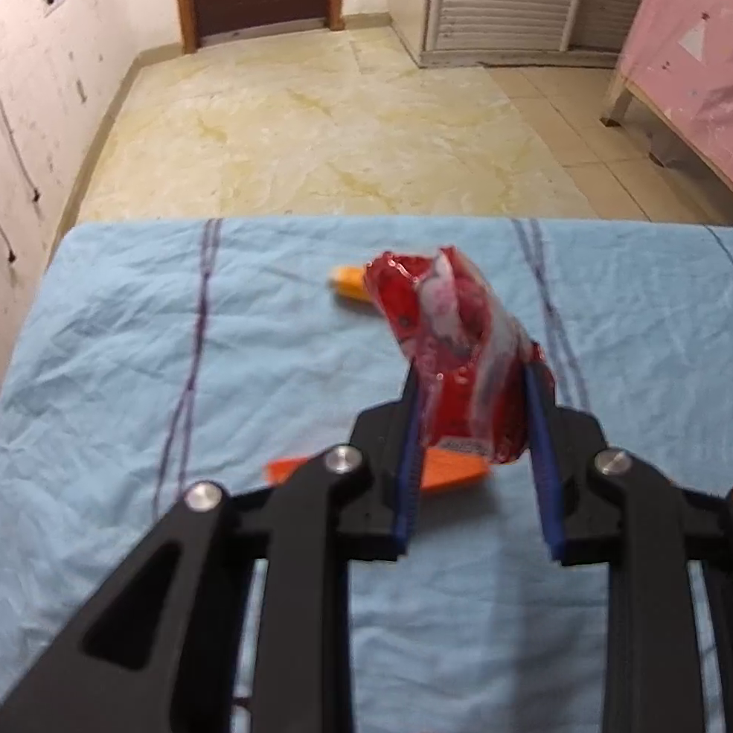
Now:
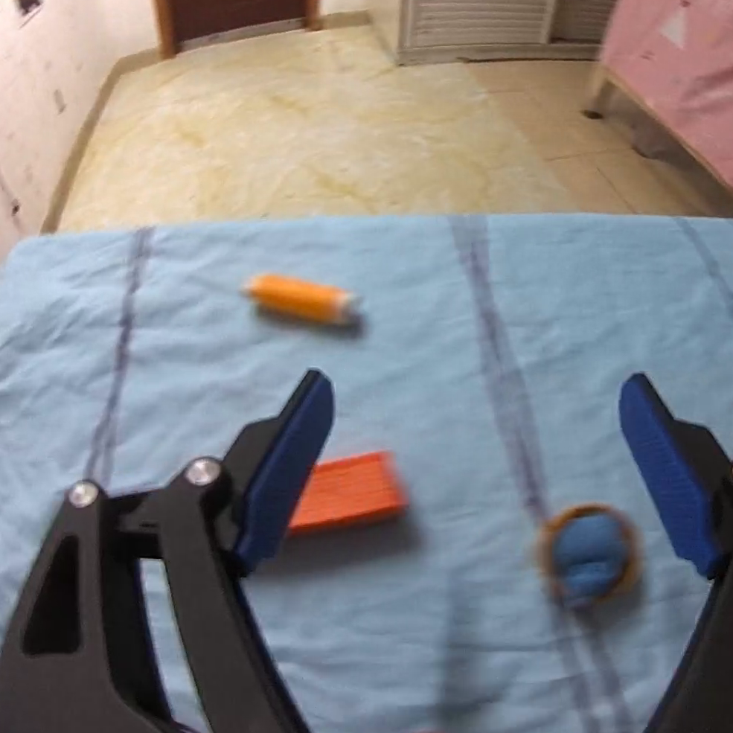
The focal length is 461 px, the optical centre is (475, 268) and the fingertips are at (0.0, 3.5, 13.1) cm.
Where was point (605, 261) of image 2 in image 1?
[648, 264]
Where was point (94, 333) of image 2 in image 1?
[167, 319]
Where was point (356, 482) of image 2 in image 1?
[449, 453]
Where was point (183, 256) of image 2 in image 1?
[257, 247]
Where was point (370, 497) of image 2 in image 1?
[460, 466]
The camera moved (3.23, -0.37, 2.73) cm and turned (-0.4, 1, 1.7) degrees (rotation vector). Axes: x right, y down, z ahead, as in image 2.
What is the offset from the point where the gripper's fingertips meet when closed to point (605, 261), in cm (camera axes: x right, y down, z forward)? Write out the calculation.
Same point in image 1: (648, 264)
Lens distortion: too large to triangulate
Depth by eye ≈ 27.7 cm
Right of the camera ≈ 8.0 cm
Down from the camera ≈ -0.5 cm
From the fingertips = (right, down, depth) - fingertips = (8.0, -0.5, 27.7) - (0.0, 3.5, 13.1) = (8.0, -4.0, 14.6) cm
Between the fingers? no
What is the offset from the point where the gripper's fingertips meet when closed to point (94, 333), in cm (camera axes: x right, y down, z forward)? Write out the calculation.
Same point in image 1: (167, 319)
Lens distortion: too large to triangulate
Depth by eye ≈ 18.4 cm
Right of the camera ≈ -20.8 cm
Down from the camera ≈ 3.5 cm
From the fingertips = (right, down, depth) - fingertips = (-20.8, 3.5, 18.4) - (0.0, 3.5, 13.1) = (-20.8, 0.0, 5.3) cm
Between the fingers? no
